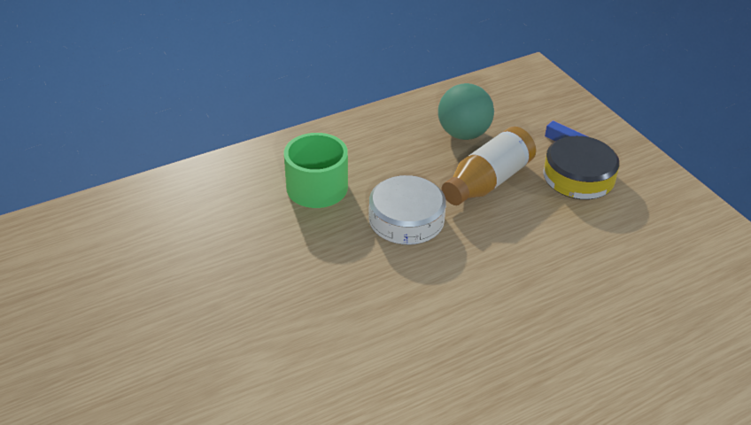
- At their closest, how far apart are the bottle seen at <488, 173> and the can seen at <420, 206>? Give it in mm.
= 7
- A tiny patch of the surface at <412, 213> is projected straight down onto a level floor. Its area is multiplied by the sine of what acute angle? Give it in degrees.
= 90
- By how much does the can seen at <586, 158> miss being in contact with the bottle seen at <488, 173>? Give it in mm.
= 12
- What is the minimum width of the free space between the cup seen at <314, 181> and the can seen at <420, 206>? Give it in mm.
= 39
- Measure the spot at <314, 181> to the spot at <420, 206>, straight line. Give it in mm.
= 122
